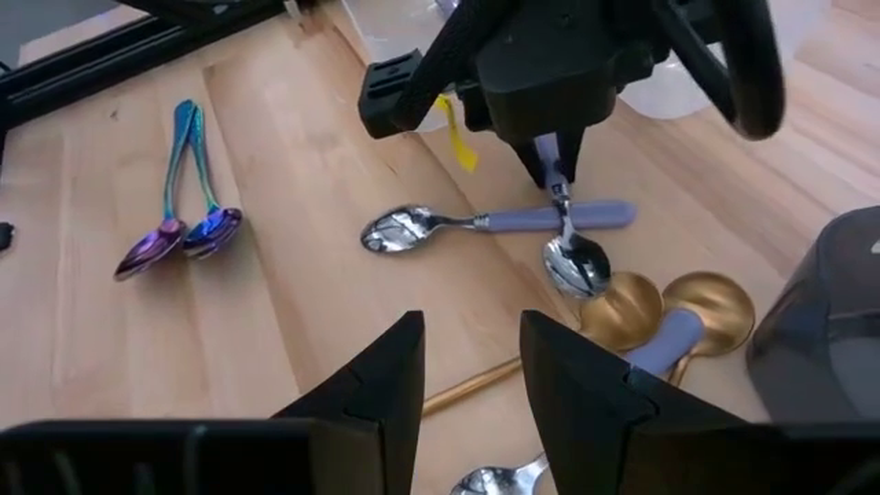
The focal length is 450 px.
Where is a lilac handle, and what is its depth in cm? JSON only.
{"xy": [655, 356], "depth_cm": 21.2}
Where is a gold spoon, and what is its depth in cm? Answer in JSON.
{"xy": [704, 293], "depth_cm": 22.0}
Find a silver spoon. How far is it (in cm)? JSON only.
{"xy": [402, 228], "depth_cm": 28.2}
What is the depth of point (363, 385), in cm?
6.7
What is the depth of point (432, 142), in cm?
33.1
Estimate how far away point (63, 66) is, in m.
0.469
